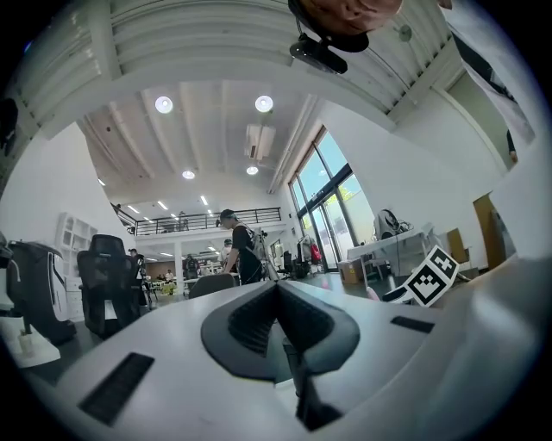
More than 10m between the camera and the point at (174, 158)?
Nope
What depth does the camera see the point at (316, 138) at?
4.1m
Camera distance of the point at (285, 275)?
5.3m
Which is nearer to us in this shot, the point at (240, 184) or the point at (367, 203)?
The point at (367, 203)
